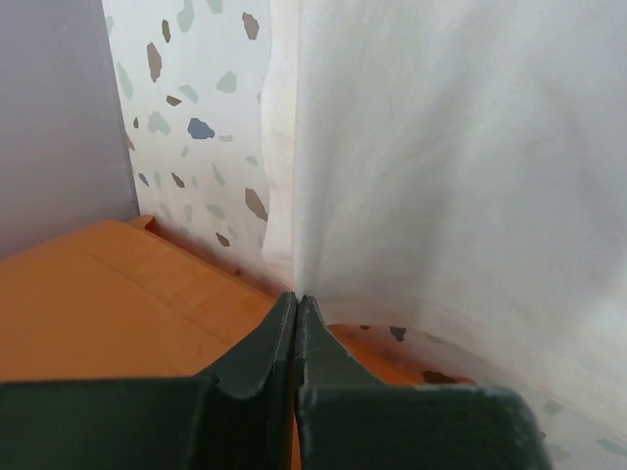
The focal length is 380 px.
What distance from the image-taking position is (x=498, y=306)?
0.16 meters

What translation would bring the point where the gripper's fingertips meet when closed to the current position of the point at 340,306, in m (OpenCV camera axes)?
(0.019, 0.011, 0.050)

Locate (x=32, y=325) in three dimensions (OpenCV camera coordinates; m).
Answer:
(-0.142, 0.043, 0.187)

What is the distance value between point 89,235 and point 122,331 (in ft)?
0.34

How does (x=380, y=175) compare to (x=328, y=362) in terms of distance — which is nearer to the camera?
(x=328, y=362)

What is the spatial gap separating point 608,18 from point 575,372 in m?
0.13

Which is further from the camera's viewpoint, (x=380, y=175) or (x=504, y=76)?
(x=380, y=175)

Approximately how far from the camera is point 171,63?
20.4 centimetres

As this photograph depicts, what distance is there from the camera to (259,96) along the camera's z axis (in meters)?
0.18

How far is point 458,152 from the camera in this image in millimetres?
142

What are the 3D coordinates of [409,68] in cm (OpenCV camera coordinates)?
(3.2, -6.0, 13.4)

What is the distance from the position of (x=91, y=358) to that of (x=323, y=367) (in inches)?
5.66

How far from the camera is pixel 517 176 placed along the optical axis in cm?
13.5

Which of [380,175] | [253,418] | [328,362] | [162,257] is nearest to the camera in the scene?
[253,418]

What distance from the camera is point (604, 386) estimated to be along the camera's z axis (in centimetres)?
15.5

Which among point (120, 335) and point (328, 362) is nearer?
point (328, 362)

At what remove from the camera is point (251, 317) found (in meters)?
0.21

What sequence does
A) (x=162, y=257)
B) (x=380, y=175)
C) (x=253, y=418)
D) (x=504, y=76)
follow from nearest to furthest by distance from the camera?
(x=253, y=418) < (x=504, y=76) < (x=380, y=175) < (x=162, y=257)

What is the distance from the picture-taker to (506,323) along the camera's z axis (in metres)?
0.17

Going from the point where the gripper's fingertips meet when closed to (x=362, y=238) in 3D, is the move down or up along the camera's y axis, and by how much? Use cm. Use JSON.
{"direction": "up", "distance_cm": 2.4}

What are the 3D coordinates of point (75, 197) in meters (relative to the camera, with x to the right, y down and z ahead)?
(-0.177, -0.030, 0.275)

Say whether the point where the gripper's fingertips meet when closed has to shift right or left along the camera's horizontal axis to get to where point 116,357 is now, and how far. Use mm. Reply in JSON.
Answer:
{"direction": "left", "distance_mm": 85}

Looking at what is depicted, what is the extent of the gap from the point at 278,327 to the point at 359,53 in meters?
0.10

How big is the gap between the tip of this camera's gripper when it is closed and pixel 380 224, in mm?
53

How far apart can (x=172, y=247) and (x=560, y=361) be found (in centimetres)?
22.8

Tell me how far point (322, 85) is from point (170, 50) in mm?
104

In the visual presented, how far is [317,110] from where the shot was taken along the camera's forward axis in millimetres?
151
